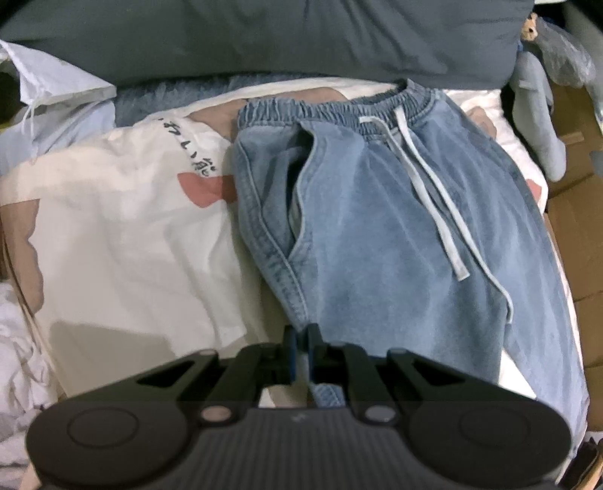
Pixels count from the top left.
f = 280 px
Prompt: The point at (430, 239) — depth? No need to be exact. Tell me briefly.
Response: Looks like 0.27 meters.

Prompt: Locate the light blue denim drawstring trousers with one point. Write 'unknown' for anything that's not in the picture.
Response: (396, 234)

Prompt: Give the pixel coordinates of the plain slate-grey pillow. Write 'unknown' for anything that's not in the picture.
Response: (263, 34)

